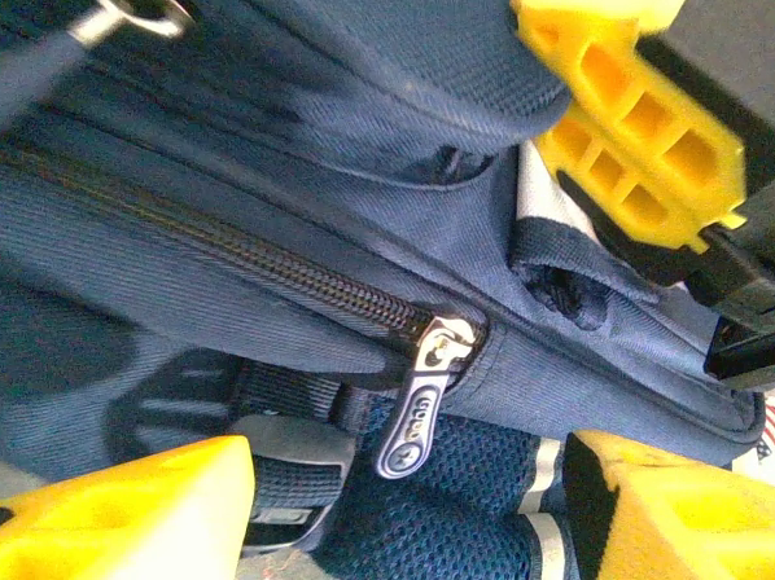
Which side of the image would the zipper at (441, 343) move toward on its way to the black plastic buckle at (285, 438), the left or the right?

left

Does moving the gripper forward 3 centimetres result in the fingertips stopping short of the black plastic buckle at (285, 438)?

no

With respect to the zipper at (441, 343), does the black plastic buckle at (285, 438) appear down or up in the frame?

down

